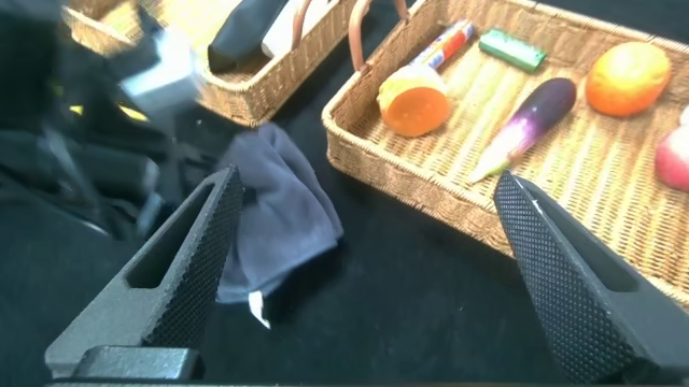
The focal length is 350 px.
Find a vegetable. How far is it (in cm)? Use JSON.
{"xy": [544, 109], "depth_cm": 37.9}
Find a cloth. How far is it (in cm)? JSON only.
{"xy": [291, 227], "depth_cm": 33.9}
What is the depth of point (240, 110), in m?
0.433
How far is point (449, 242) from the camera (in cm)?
35.9
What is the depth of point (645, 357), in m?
0.065
